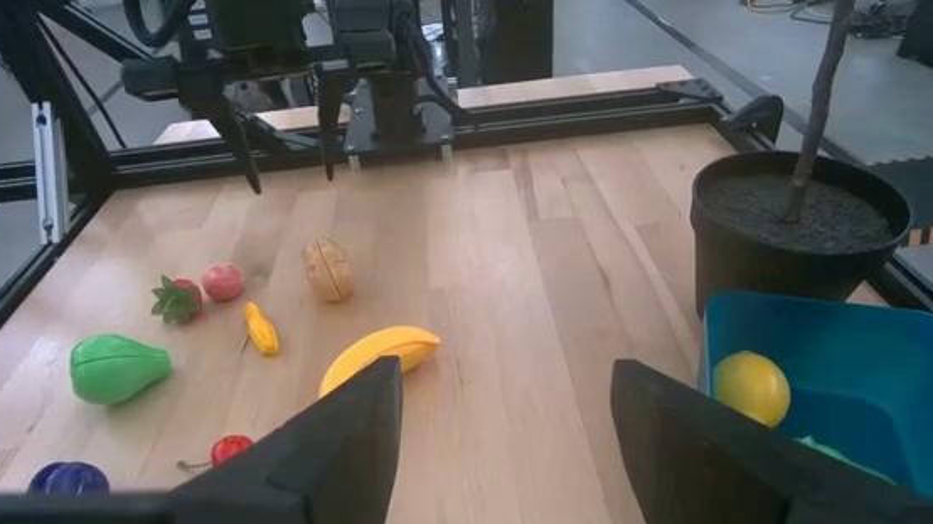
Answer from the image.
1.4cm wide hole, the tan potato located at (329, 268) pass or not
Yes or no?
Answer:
no
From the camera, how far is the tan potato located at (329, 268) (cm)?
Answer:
Estimated at 43.6cm.
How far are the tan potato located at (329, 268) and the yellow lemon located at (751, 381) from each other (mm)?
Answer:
It comes to 307mm.
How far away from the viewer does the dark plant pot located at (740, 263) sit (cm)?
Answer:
32.4cm.
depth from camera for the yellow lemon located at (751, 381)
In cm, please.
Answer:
Approximately 30.5cm.
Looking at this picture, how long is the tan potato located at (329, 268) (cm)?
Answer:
I'd put the tan potato located at (329, 268) at 5.5cm.
